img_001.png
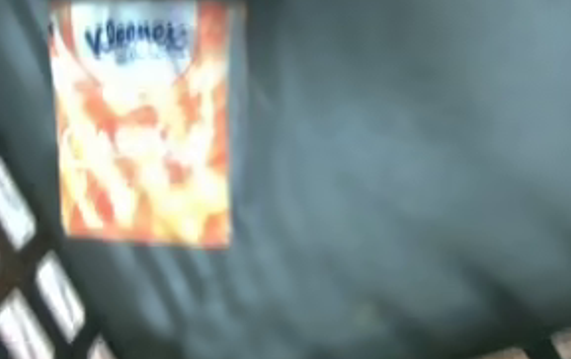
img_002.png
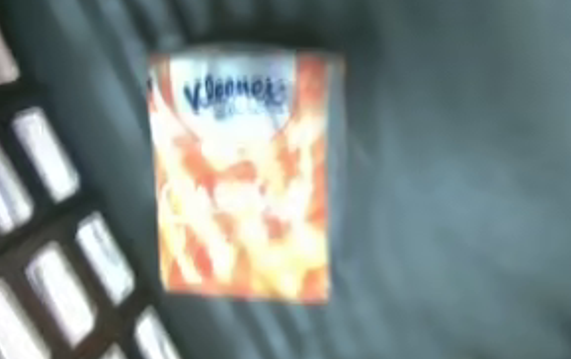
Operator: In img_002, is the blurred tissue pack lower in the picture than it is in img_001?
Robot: Yes
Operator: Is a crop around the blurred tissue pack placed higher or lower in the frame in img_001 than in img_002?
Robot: Higher
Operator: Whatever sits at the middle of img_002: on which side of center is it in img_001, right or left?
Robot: Left
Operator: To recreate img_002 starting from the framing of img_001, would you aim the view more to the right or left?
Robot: Left
